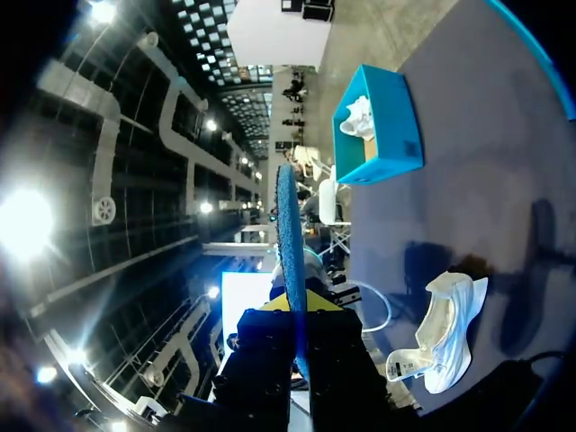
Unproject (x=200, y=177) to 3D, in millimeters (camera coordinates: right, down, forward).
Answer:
(-3556, -1541, 5925)

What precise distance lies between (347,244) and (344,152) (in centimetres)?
264.1

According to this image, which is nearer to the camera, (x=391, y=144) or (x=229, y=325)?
(x=391, y=144)

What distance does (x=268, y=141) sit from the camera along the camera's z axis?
6.922 m

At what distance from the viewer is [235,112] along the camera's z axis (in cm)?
652.7

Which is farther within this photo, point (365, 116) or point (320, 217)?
point (320, 217)

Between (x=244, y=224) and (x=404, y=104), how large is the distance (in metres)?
7.186

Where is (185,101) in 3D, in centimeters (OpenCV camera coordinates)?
(-378.0, -395.2, 445.3)

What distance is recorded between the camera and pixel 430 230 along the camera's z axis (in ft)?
1.250

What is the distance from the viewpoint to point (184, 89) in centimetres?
415.7

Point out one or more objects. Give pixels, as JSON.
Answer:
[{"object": "insole", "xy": [285, 225]}]

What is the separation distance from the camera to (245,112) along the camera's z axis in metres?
6.569

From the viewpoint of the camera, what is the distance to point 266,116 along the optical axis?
22.201 ft

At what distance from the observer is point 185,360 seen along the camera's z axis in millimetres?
4174

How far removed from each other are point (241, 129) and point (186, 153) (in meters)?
2.899

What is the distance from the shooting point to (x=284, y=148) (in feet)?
22.147

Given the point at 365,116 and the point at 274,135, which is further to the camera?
the point at 274,135

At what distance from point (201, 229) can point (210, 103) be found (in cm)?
486.0
